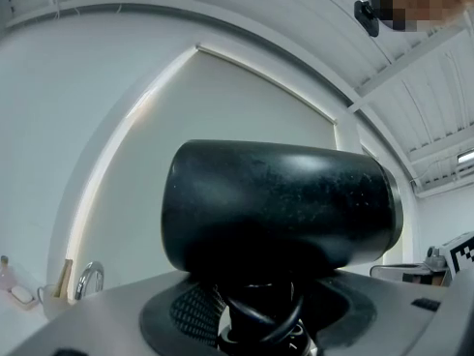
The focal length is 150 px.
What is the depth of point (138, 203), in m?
0.536
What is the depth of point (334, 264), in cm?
8.5
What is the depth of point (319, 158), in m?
0.084
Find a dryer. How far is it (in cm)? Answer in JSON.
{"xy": [279, 205], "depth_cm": 7.2}
